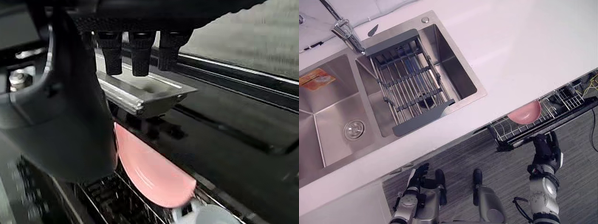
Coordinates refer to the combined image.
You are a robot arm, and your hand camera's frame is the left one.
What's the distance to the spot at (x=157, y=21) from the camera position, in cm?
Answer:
9.1
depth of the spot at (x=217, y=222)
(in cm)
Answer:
18.4
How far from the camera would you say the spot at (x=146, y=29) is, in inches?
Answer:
4.0
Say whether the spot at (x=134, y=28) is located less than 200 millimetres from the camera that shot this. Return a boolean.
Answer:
True
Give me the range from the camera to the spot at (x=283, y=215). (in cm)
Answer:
25.7
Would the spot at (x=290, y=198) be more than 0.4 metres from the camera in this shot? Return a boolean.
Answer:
False
